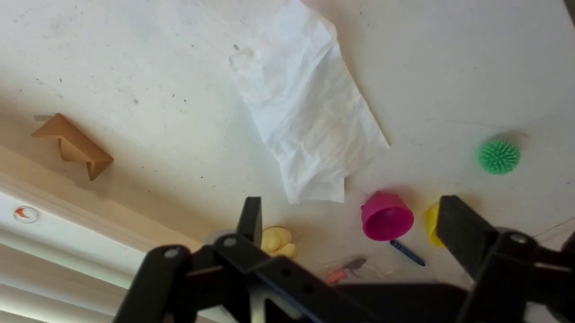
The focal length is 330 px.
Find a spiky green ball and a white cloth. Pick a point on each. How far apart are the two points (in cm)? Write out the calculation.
Spiky green ball: pixel (500, 154), depth: about 34.3 cm
White cloth: pixel (318, 128), depth: about 31.3 cm
Offset in the image plane: about 19.3 cm
Depth offset = 34.3 - 31.3 = 3.0 cm
Total distance = sqrt(offset in the image plane^2 + depth offset^2) = sqrt(19.3^2 + 3.0^2) = 19.5 cm
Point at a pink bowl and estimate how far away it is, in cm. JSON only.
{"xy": [378, 210], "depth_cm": 36.5}
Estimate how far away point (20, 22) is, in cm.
25.7
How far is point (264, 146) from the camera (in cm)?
33.9
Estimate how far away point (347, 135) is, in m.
0.327
